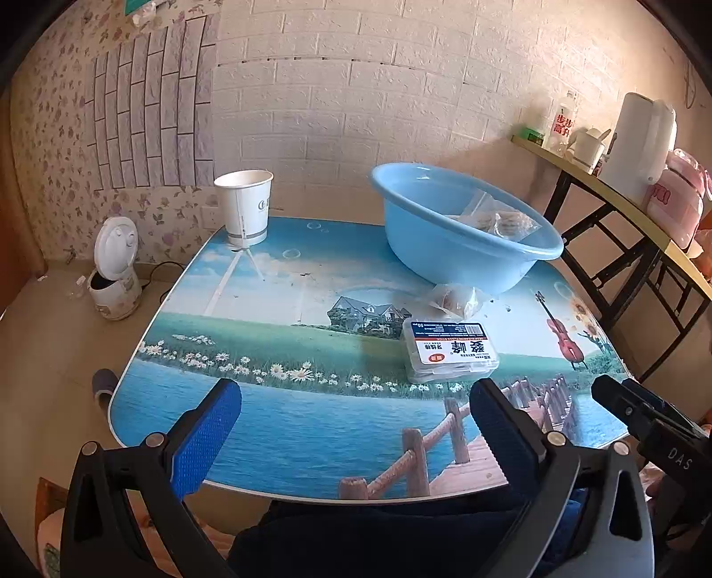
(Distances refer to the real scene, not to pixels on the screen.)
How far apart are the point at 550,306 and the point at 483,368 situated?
21.9cm

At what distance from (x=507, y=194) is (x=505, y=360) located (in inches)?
10.97

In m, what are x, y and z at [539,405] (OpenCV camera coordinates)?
(0.169, 0.096, 0.198)

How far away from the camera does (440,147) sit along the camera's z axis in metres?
0.663

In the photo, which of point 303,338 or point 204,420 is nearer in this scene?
point 204,420

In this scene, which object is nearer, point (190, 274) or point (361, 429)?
point (361, 429)

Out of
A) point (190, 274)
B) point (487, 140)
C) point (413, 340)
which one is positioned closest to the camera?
point (413, 340)

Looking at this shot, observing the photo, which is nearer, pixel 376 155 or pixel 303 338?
pixel 303 338

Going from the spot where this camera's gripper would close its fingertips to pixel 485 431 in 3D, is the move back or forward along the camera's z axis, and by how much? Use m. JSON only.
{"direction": "back", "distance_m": 0.044}

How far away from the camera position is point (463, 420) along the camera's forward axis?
0.185m

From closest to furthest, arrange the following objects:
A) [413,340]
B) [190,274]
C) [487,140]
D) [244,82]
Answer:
[413,340]
[190,274]
[244,82]
[487,140]

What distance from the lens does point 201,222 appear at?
836mm

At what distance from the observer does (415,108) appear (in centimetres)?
59.0

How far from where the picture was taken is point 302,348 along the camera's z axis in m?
0.221

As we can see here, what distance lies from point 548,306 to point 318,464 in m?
0.354

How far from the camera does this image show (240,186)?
0.865 ft

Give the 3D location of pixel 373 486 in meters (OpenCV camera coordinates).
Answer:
(0.011, 0.116, 0.144)

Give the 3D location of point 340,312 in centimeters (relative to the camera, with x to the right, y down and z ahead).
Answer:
(-1.4, 1.0, 25.7)

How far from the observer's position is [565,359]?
0.805 ft

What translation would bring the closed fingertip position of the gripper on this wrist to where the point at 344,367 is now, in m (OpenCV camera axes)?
(-0.009, 0.018, 0.081)

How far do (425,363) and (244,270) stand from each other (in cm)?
21.4

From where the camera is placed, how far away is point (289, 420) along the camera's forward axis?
0.564ft

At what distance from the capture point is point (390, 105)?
58.9 cm

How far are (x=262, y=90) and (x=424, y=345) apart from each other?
76.5 cm

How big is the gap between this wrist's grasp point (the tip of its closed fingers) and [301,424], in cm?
7.3

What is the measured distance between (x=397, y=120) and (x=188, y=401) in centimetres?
76.2

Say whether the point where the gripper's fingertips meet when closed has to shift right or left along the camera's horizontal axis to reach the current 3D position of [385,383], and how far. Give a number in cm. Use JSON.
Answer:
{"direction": "right", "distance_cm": 2.4}
